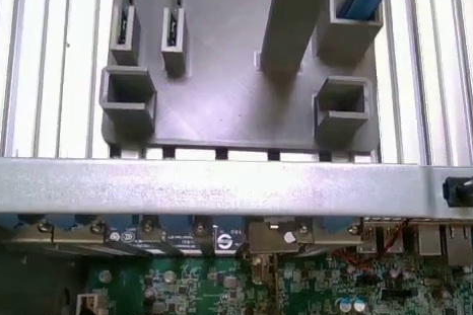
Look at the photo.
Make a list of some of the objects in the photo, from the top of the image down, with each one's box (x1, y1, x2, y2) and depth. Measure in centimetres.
1. cylindrical capacitor: [338, 297, 352, 313]; 25.7 cm
2. cylindrical capacitor: [353, 298, 366, 313]; 25.7 cm

